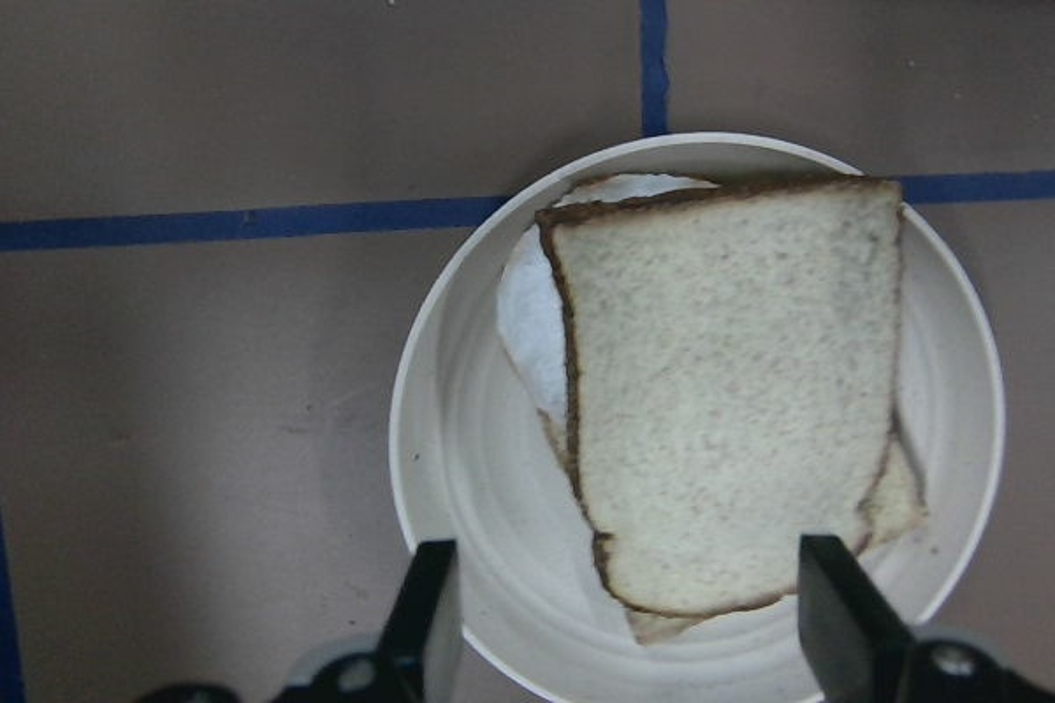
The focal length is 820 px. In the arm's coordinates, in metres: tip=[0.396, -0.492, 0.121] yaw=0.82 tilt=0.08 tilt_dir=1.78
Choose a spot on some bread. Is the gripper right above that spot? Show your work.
Bread: at (732, 311)
Going straight down, the gripper lands at: (596, 465)
Gap right in the picture ≈ 0.040 m
Gap up in the picture ≈ 0.045 m
Picture right, in the arm's axes = (cos(yaw), sin(yaw)) = (cos(0.82), sin(0.82)) = (0.682, 0.731)
Picture up, in the arm's axes = (-sin(yaw), cos(yaw)) = (-0.731, 0.682)
Move = gap right · picture right + gap up · picture up = 0.040 · (0.682, 0.731) + 0.045 · (-0.731, 0.682) = (-0.006, 0.060) m
Target = tip + move = (0.396, -0.492) + (-0.006, 0.060) = (0.390, -0.432) m
Distance to move = √((-0.006)² + 0.060²) = 0.060 m
Lined up (within 0.02 m)? 0.060 ≥ 0.02, so no
